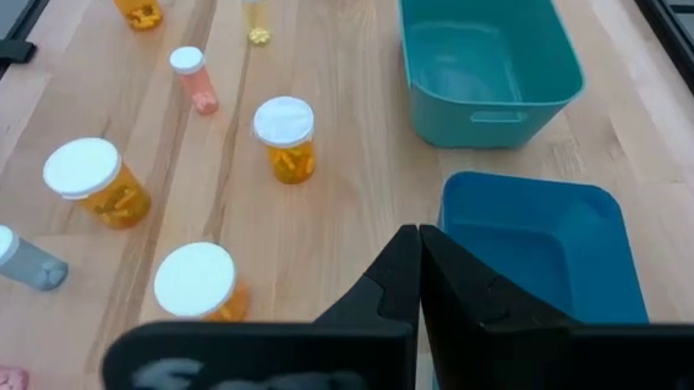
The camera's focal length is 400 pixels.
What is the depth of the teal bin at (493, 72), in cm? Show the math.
Real size ≈ 16.5 cm
Edge pixels: (404, 56), (570, 42)
Size in the image = √((570 - 404)² + (56 - 42)²) = 167 px
Depth = focal length × real size / size in the image = 400 × 16.5 / 167 = 39.5 cm
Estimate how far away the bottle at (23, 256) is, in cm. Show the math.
Real size ≈ 2.5 cm
Edge pixels: (14, 279), (29, 244)
Size in the image = √((29 - 14)² + (279 - 244)²) = 38 px
Depth = focal length × real size / size in the image = 400 × 2.5 / 38 = 26.3 cm
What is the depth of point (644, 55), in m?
0.465
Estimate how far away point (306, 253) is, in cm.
31.0
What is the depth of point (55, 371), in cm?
25.6
